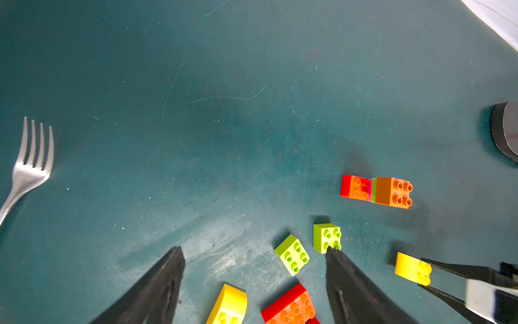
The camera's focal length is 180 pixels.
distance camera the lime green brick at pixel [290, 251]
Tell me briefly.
That's 0.232 m.

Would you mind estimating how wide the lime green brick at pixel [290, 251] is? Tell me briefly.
0.032 m, roughly.

